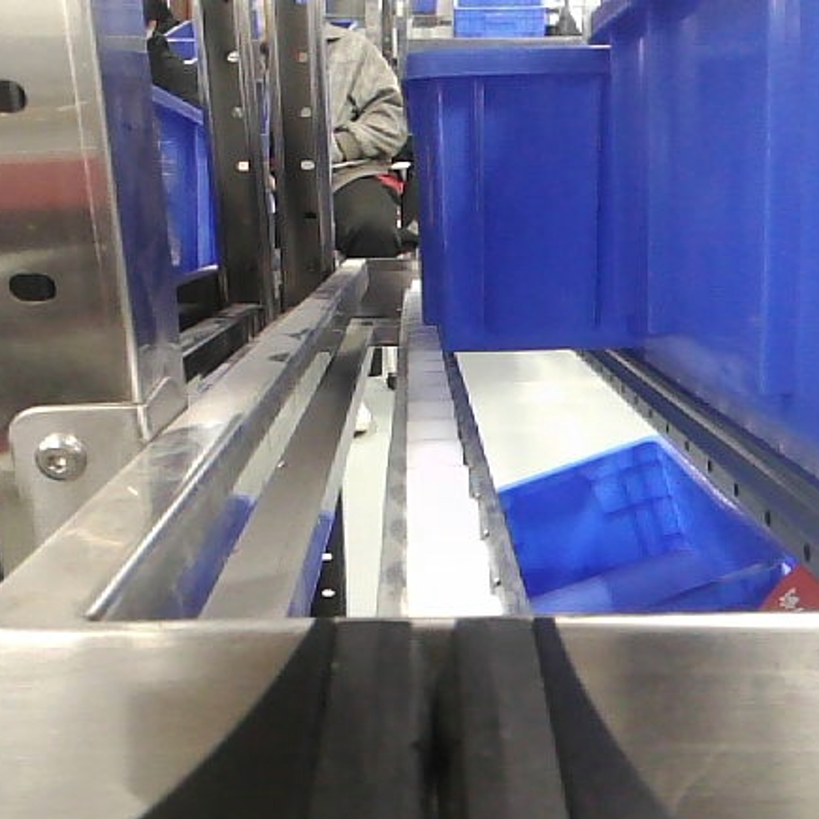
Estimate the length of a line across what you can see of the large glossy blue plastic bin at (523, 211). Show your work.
Physical size ≈ 17.4 cm
Edge pixels: (510, 48), (535, 347)
Apparent size = sqrt((535 - 510)^2 + (347 - 48)^2) = 300 px
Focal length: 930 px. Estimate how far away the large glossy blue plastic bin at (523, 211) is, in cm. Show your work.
Distance = focal length * physical size / apparent size = 930 * 17.4 / 300 = 53.9 cm
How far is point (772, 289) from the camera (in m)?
0.324
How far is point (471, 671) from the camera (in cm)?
8.9
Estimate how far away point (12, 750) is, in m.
0.164
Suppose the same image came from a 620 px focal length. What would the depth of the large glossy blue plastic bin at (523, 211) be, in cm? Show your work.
Distance = focal length * physical size / apparent size = 620 * 17.4 / 300 = 36.0 cm
